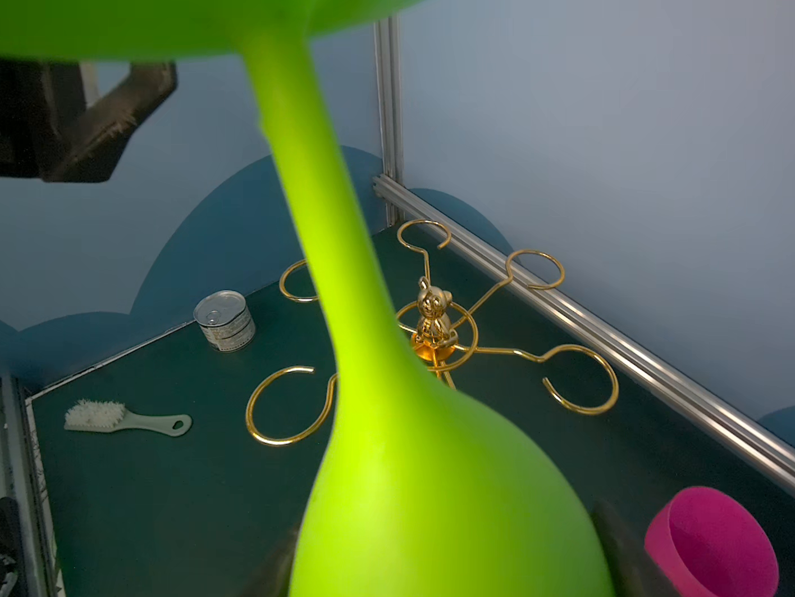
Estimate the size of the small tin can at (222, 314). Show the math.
Physical size ≈ 9.5 cm
Opposite edges: (212, 294), (239, 348)
Size in the image = sqrt((239 - 212)^2 + (348 - 294)^2) = 60 px
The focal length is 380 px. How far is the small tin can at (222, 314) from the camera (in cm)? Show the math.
Depth = focal length * physical size / size in the image = 380 * 9.5 / 60 = 60.2 cm
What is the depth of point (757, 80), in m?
0.366
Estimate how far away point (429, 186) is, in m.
0.823
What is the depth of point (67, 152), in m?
0.147
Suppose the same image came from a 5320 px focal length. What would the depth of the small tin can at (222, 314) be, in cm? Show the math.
Depth = focal length * physical size / size in the image = 5320 * 9.5 / 60 = 842.3 cm
